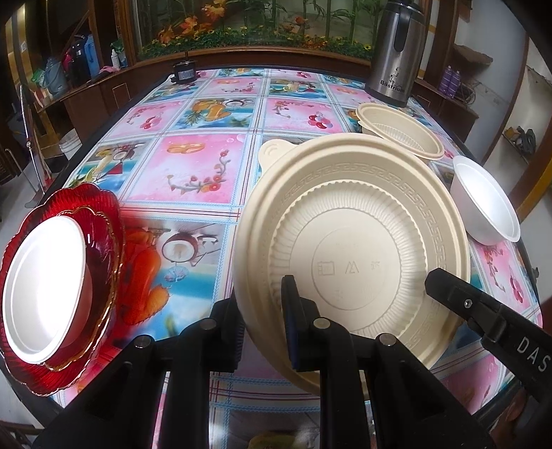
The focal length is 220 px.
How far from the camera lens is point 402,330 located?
0.388 ft

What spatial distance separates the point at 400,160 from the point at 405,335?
11.3 centimetres

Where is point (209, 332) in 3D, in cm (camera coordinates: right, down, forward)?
(-2.5, 4.1, 7.2)

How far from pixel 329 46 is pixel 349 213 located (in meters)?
1.326

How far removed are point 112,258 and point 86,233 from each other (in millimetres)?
60

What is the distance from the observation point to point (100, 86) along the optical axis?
811 millimetres

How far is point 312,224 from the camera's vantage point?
141mm

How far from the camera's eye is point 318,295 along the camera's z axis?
13.2 centimetres

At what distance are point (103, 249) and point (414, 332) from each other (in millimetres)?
246

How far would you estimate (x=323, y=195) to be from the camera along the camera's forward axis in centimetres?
13.9

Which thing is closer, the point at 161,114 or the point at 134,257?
the point at 134,257

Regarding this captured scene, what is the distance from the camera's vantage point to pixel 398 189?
0.133m

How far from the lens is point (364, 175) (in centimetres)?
13.4

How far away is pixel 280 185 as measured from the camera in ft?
0.349

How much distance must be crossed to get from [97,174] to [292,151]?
0.292 meters

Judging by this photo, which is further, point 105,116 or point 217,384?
point 105,116

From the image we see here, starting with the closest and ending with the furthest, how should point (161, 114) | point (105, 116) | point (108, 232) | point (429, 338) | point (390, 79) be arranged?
point (429, 338)
point (108, 232)
point (161, 114)
point (390, 79)
point (105, 116)

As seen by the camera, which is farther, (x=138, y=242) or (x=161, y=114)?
(x=161, y=114)

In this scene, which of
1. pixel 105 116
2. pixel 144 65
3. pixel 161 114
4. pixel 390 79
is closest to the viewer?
pixel 161 114

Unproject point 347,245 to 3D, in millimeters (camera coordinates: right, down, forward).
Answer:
(48, 14, 141)

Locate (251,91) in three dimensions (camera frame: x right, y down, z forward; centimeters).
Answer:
(-4.8, -27.8, 39.5)

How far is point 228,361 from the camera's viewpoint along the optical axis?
0.065 m

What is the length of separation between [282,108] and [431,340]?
37.8 cm
